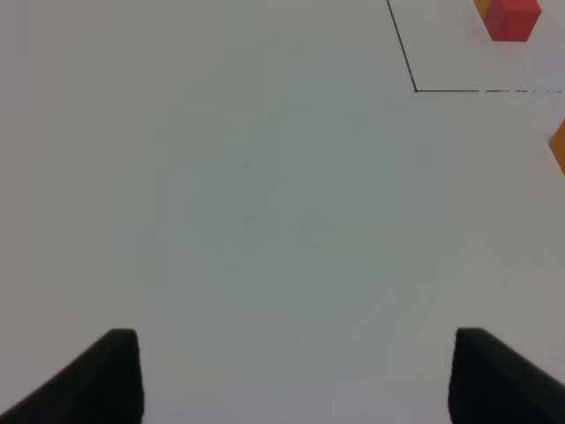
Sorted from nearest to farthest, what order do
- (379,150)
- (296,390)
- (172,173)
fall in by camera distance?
(296,390), (172,173), (379,150)

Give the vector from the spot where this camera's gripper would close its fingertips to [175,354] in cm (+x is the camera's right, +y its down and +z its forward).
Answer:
(-2.6, -0.2, -1.6)

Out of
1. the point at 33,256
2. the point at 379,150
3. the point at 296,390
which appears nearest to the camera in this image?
the point at 296,390

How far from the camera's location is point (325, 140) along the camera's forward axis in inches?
19.20

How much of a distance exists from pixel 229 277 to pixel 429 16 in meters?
0.424

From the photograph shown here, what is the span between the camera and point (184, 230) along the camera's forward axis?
0.411 metres

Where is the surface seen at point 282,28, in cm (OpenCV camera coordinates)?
(-0.5, -20.5, 59.2)

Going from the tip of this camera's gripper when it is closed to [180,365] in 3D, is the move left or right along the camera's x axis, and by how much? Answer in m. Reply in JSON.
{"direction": "left", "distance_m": 0.026}

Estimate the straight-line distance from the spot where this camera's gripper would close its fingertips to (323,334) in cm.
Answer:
25.0

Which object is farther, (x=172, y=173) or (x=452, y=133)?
(x=452, y=133)

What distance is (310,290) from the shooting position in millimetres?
388

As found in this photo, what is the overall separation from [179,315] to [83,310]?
2.52 inches

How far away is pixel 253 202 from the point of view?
0.435m

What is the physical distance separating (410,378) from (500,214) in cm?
38.0

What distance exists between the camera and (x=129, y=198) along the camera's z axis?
42.7 centimetres

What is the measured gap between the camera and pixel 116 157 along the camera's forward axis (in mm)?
453

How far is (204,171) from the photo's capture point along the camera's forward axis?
451mm

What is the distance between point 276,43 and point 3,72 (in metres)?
0.269

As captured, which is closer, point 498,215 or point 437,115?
point 498,215

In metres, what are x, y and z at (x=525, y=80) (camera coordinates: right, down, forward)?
(0.251, -0.142, 0.569)

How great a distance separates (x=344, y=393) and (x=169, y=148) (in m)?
0.252

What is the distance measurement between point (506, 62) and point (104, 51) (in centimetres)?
42.3

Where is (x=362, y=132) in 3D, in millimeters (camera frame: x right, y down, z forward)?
(70, -77, 499)

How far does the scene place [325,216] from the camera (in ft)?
1.418

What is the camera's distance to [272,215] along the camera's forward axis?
0.429 meters

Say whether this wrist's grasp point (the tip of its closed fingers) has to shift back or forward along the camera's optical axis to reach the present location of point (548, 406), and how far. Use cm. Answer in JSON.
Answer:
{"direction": "back", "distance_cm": 3.3}

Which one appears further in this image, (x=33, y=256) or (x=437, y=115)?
(x=437, y=115)
